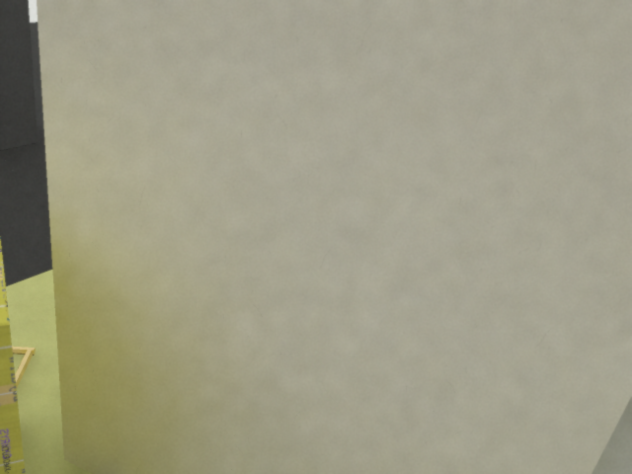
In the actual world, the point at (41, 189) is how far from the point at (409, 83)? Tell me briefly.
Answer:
Approximately 267.4 cm.
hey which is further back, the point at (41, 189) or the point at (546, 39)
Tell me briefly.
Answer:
Probably the point at (41, 189).
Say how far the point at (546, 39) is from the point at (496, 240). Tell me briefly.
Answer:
Straight line: 7.9 cm.
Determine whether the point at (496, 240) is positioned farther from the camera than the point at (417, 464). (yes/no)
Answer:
no
